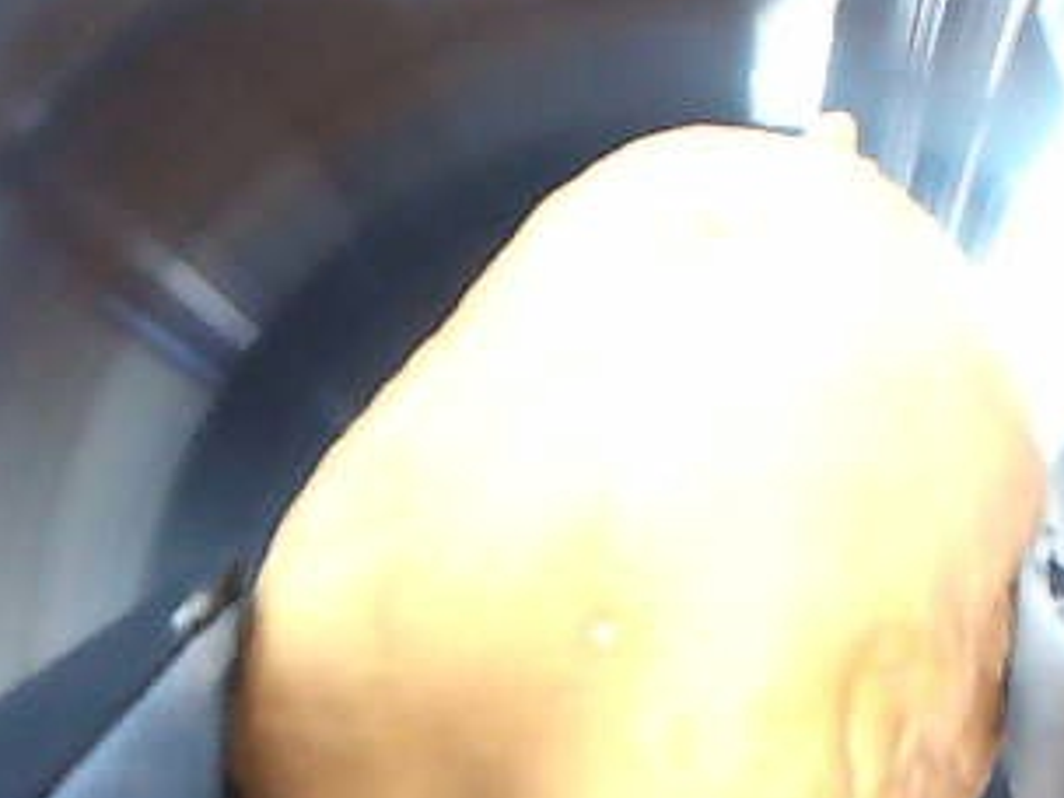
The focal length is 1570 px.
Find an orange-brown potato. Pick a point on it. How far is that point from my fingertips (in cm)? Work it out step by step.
Where the fingertips would meet: pixel (625, 593), depth ~ 13.4 cm
Orange-brown potato: pixel (624, 677), depth ~ 10.4 cm
Ahead = object depth - fingertip depth = 10.4 - 13.4 = -3.0 cm
Right of the fingertips ~ 0.0 cm
Down from the fingertips ~ 0.0 cm
Distance = sqrt(ahead**2 + right**2 + down**2) = sqrt((-3.0)**2 + 0.0**2 + 0.0**2) = 3.0 cm
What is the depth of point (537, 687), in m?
0.104
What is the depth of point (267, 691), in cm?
11.4
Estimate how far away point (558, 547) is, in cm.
10.8
